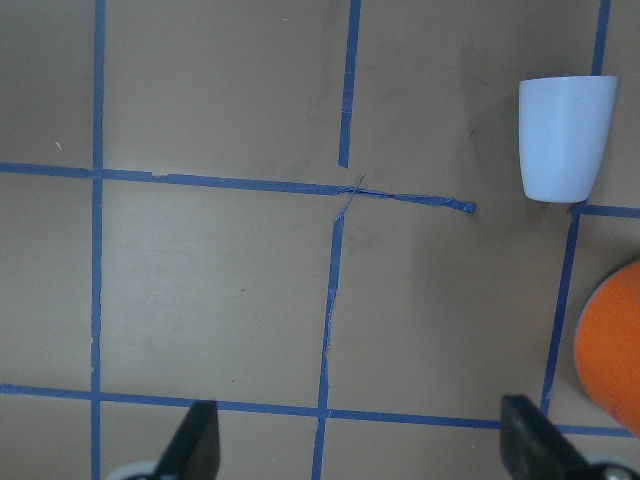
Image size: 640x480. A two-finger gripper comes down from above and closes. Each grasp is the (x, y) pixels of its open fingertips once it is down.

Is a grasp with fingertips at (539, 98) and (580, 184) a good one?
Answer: No

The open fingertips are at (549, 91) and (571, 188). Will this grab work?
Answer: No

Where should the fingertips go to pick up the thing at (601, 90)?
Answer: [[511, 142], [610, 137]]

